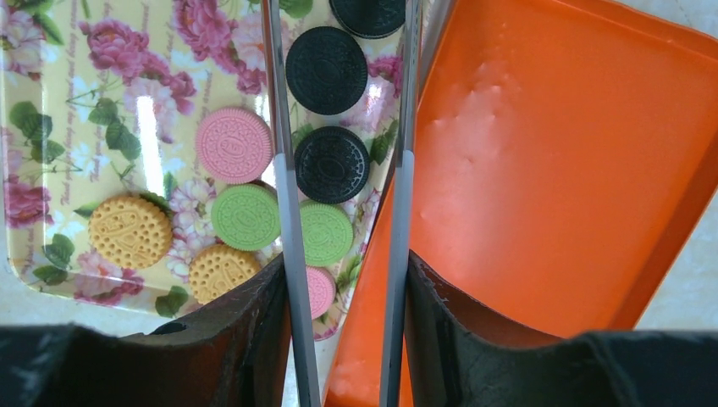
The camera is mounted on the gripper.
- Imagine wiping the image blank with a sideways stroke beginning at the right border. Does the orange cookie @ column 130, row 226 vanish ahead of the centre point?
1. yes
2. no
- 2.
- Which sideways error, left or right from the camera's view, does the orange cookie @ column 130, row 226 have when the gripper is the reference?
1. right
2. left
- 2.
